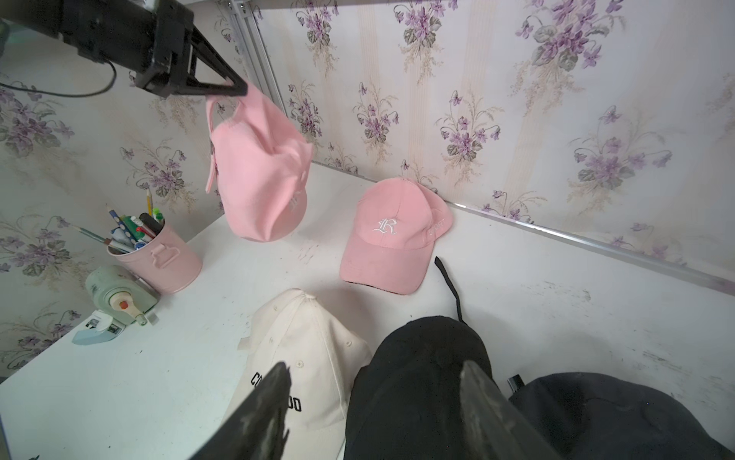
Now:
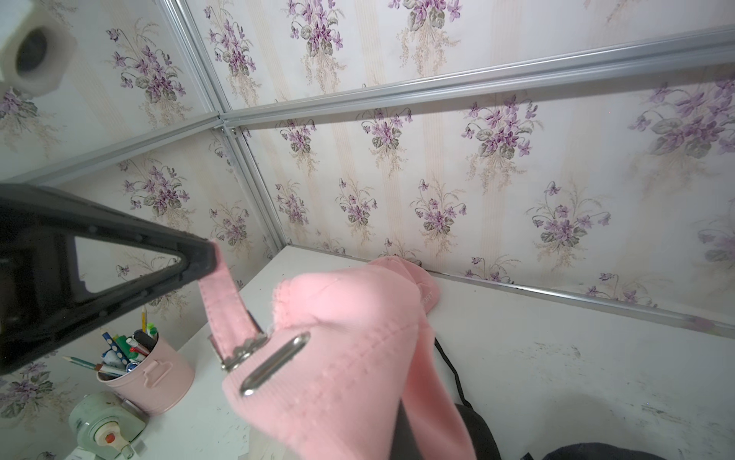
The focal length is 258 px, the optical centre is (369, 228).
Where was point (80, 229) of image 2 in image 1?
moved
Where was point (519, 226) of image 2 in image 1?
[557, 159]
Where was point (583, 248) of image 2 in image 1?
[624, 192]
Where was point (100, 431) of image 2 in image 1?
[114, 298]
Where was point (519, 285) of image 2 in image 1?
[538, 226]
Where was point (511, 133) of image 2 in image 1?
[580, 34]
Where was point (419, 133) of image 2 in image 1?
[463, 26]
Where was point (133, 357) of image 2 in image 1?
[139, 237]
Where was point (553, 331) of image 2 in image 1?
[566, 273]
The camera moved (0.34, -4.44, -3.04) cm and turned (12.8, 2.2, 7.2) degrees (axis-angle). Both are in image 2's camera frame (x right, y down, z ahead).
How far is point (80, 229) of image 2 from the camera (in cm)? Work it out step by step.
Match in image 1: it moved, so can't triangulate
Depth by eye ~ 10.4 cm
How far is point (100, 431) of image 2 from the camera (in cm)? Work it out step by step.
Match in image 1: (114, 298)
Lens distortion: small, but non-square pixels can throw off triangulation
Depth by eye ~ 39.4 cm
